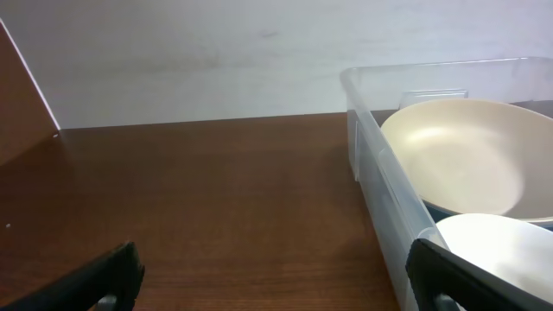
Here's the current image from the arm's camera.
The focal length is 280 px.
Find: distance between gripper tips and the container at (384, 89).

The gap from the gripper tips to the container at (384, 89) is around 15 inches.

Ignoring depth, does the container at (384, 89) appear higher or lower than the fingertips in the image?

The container at (384, 89) is higher in the image.

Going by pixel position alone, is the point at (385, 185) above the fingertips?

Yes.

